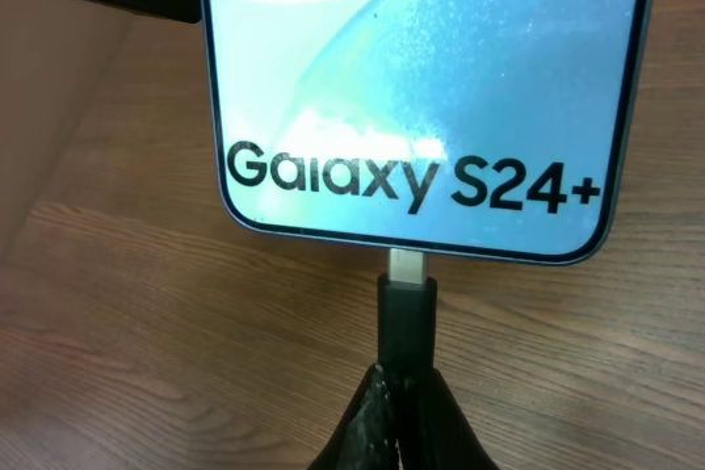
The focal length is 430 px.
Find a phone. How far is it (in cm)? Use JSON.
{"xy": [422, 114], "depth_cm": 7.3}
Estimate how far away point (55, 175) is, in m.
0.67
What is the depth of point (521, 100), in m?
0.07
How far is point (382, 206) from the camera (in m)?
0.08
